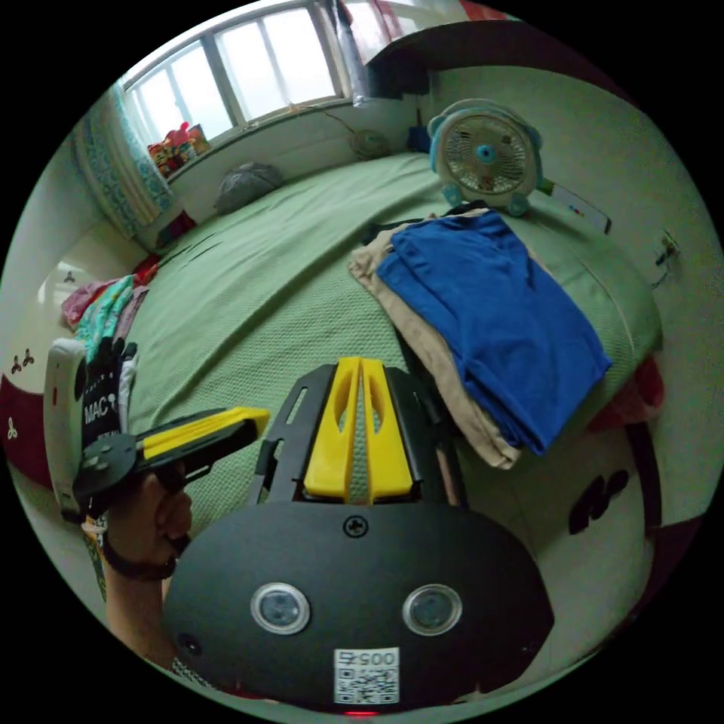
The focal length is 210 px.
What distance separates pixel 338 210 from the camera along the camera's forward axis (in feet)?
1.716

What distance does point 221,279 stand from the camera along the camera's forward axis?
0.470 meters

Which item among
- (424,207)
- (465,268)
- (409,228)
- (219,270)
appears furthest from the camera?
(219,270)

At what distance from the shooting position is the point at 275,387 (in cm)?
29.3

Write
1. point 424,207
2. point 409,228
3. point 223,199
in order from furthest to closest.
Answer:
1. point 223,199
2. point 424,207
3. point 409,228

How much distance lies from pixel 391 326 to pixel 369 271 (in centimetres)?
10.5

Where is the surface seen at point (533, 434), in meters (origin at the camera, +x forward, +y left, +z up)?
(0.142, -0.146, -0.058)

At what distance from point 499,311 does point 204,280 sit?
0.748m

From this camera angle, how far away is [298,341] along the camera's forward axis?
12.63 inches

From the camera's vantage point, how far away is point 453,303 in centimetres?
22.6

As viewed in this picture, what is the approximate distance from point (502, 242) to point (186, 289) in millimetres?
854

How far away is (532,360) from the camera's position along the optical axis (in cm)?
18.6

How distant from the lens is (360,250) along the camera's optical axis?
0.340 meters

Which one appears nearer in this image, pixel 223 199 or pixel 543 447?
pixel 543 447

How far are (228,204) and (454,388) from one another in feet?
5.123

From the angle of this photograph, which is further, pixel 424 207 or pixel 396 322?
pixel 424 207

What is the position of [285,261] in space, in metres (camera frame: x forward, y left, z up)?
(0.443, 0.190, 0.251)

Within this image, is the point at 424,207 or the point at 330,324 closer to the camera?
the point at 330,324

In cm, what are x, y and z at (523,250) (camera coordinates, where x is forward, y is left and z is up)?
(26.1, -26.4, 19.6)

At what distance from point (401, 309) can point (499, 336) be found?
0.416ft

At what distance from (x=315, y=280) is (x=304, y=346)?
0.142m

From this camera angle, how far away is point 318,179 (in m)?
0.861

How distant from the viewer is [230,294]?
0.426 metres
